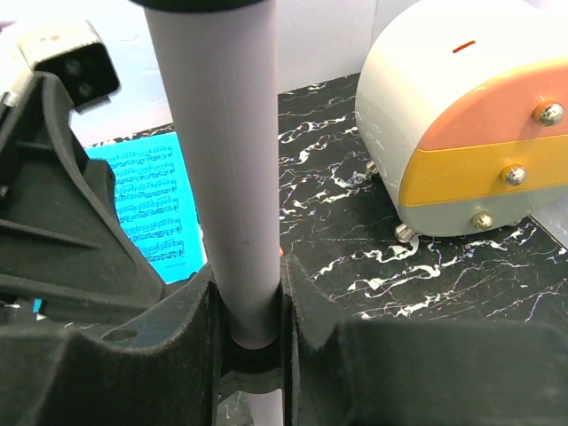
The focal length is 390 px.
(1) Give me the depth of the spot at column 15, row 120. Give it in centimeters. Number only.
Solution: 16.1
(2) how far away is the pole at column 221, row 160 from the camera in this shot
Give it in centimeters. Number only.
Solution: 6.9
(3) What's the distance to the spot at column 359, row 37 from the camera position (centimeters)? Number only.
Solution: 75.9
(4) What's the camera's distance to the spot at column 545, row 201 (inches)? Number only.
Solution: 18.5
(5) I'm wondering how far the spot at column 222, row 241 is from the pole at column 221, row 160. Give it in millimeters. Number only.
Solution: 24
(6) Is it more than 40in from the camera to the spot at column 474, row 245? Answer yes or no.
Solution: no
